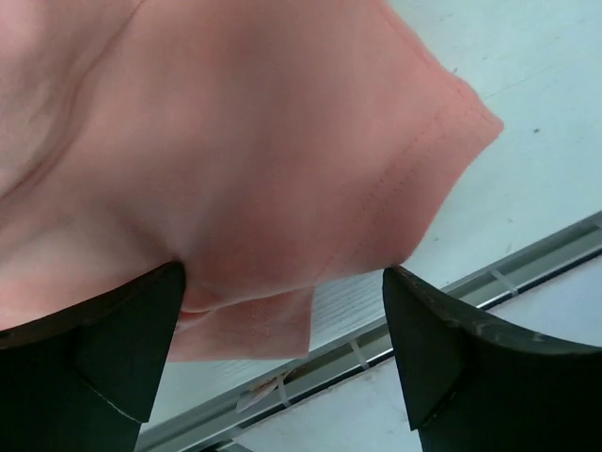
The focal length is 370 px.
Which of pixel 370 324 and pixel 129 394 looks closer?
pixel 129 394

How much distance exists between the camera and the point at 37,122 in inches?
4.22

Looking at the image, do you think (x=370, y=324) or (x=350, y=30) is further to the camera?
(x=370, y=324)

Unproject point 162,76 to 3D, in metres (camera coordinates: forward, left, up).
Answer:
(0.109, 0.039, 0.046)

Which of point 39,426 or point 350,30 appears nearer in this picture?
point 39,426

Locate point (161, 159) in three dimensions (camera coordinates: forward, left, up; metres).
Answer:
(0.121, 0.044, 0.023)

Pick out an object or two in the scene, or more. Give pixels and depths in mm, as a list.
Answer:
- stitched hem (395, 189): 145 mm

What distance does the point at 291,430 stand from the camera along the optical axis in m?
0.239

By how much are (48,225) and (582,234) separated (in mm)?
252

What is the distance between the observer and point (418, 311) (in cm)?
10.4

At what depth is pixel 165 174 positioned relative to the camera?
4.90 inches

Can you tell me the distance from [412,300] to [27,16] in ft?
0.416

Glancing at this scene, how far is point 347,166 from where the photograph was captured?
13.6 cm

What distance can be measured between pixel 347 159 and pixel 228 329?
0.093m

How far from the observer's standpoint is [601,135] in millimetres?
158

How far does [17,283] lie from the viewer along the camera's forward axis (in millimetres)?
135

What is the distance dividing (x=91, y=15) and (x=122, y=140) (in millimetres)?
35

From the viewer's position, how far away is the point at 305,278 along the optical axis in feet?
0.512
